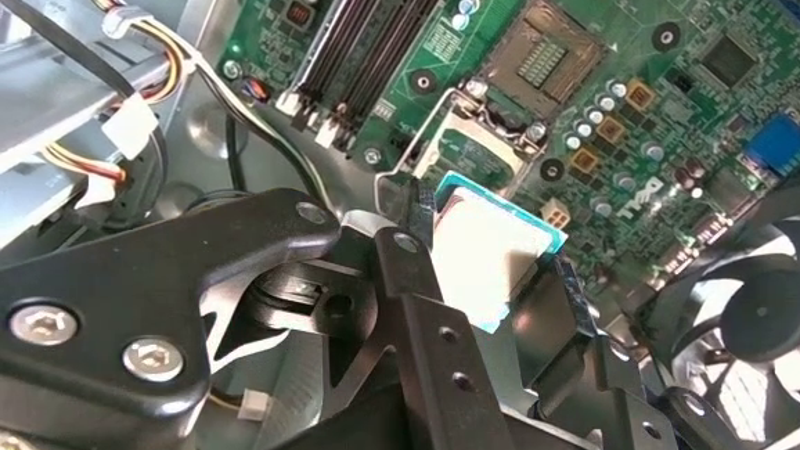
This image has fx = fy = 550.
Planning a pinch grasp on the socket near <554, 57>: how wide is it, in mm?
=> 40 mm
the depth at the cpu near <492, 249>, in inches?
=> 5.9 in
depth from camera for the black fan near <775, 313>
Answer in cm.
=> 18.8 cm
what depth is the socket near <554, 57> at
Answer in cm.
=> 23.7 cm
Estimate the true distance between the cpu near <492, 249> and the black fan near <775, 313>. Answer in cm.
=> 11.1 cm
